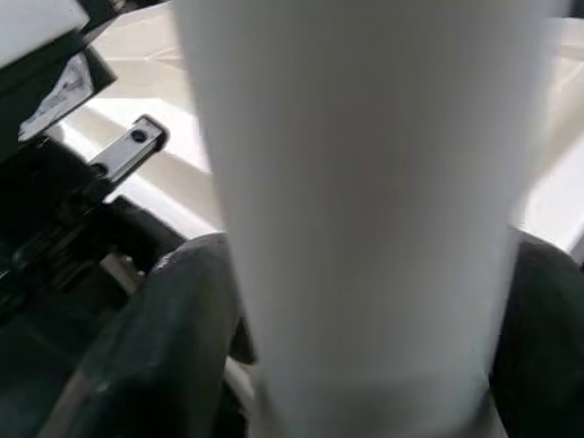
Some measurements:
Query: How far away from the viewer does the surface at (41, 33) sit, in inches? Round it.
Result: The depth of the surface at (41, 33) is 3 in.
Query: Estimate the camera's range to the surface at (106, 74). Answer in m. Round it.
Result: Seen from the camera, the surface at (106, 74) lies at a depth of 0.10 m.
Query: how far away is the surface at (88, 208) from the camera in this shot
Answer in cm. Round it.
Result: The camera sees the surface at (88, 208) at a depth of 13 cm.
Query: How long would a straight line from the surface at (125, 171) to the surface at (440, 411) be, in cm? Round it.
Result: Straight-line distance, the surface at (125, 171) to the surface at (440, 411): 12 cm.
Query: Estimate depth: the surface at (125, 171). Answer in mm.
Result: Seen from the camera, the surface at (125, 171) lies at a depth of 150 mm.
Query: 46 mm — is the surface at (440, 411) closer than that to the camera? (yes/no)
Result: No
